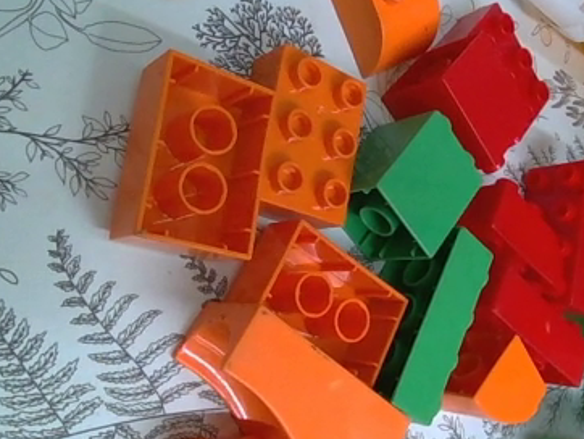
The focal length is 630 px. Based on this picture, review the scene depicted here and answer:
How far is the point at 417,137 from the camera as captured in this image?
7.73 inches

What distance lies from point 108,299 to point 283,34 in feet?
0.33

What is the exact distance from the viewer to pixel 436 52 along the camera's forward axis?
0.770 feet

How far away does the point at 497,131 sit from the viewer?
0.22 m

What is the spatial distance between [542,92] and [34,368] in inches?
8.18

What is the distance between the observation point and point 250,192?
175 millimetres

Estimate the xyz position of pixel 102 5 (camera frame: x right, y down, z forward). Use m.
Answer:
(-0.050, -0.057, 0.180)

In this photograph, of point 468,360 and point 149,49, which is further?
point 468,360

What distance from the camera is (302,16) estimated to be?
0.707 ft

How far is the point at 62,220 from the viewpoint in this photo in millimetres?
170

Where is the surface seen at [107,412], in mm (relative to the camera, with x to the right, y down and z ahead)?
(-48, 51, 171)

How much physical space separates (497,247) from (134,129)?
5.08 inches

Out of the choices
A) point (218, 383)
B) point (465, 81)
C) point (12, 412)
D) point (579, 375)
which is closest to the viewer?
point (12, 412)

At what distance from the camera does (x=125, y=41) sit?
0.18 meters

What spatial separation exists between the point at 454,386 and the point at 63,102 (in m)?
0.15

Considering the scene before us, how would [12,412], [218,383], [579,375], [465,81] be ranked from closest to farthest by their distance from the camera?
[12,412] < [218,383] < [465,81] < [579,375]

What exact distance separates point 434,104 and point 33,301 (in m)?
0.14

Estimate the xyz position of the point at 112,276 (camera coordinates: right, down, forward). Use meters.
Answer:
(-0.047, 0.015, 0.175)

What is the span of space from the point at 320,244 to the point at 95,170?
2.51 inches

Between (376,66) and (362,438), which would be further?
(376,66)

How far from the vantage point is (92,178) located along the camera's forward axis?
175 mm

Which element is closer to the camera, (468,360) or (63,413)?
(63,413)

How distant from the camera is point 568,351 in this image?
0.23 metres
